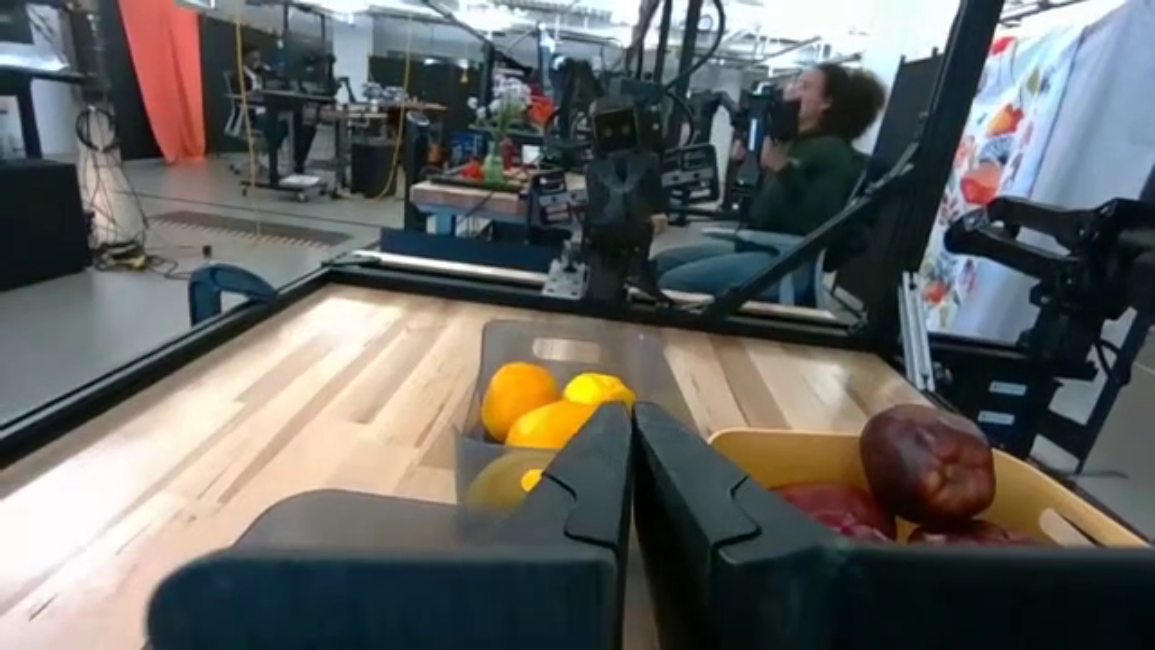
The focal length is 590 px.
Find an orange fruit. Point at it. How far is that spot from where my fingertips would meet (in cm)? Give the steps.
Where the fingertips would meet: at (635, 432), depth ~ 11.0 cm
Orange fruit: at (524, 387), depth ~ 43.7 cm
Forward = object depth - fingertip depth = 43.7 - 11.0 = 32.7 cm
Right of the fingertips ~ -5.2 cm
Down from the fingertips ~ 2.3 cm
Total distance = sqrt(forward**2 + right**2 + down**2) = sqrt(32.7**2 + (-5.2)**2 + 2.3**2) = 33.2 cm
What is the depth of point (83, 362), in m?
2.32
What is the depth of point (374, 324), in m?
0.65
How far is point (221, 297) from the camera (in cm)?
64.1
